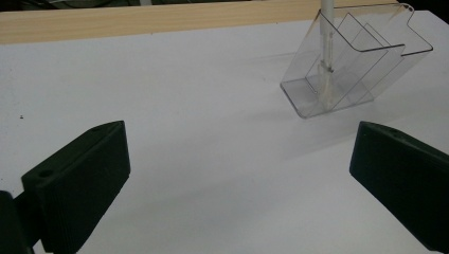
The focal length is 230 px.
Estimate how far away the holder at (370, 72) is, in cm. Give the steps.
Physical size: about 14.6 cm
Edge pixels: (286, 72), (418, 36)
Size in the image = sqrt((418 - 286)^2 + (72 - 36)^2) = 137 px
Depth = focal length * physical size / size in the image = 230 * 14.6 / 137 = 24.5 cm
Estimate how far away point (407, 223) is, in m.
0.070
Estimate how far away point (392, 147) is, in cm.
7.4
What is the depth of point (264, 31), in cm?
35.6
